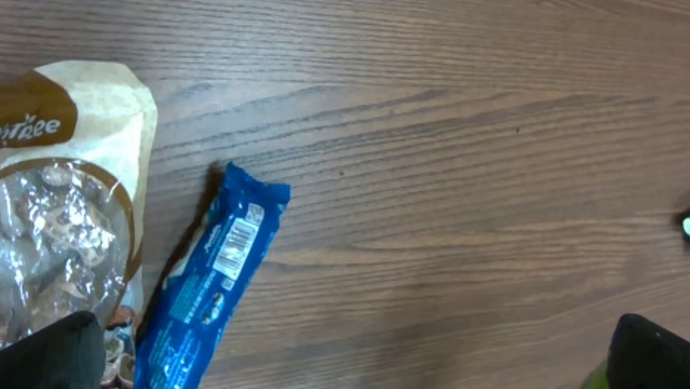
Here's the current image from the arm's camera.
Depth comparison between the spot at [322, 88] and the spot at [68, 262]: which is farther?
spot at [322, 88]
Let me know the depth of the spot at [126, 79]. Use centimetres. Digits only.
26
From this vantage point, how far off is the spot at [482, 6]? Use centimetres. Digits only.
40
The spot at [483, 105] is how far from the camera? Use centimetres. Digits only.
41
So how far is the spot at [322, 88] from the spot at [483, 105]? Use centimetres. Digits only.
15
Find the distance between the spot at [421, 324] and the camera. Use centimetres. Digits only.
40
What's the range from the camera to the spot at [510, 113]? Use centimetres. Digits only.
42
